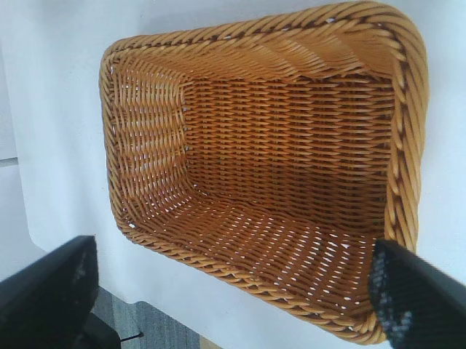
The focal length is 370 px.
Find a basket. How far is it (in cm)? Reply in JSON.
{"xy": [264, 138], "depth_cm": 33.4}
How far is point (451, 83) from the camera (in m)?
0.244
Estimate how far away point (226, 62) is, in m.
0.291
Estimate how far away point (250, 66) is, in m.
0.292
